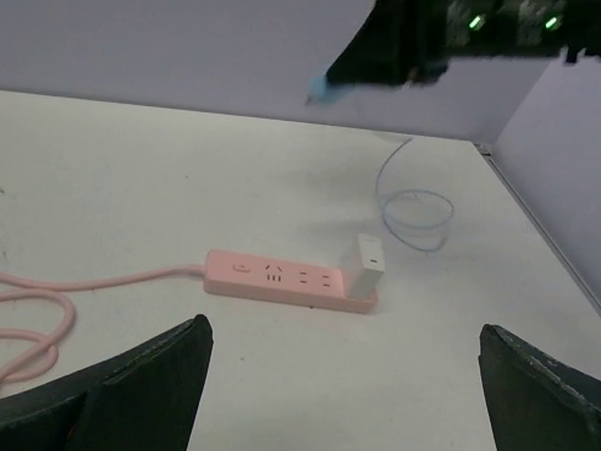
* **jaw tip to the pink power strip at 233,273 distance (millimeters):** 398
